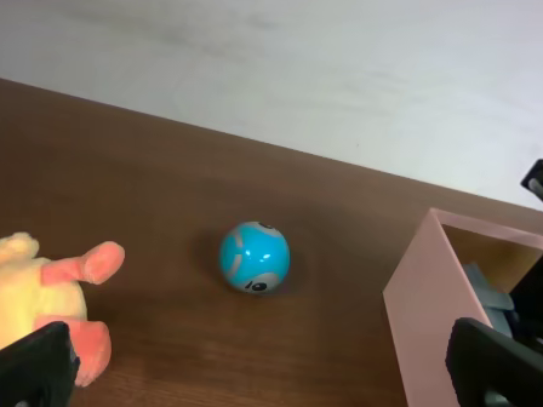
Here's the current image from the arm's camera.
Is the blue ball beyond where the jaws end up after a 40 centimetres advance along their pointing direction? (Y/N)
N
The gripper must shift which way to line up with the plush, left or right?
left
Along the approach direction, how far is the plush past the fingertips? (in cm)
9.6 centimetres
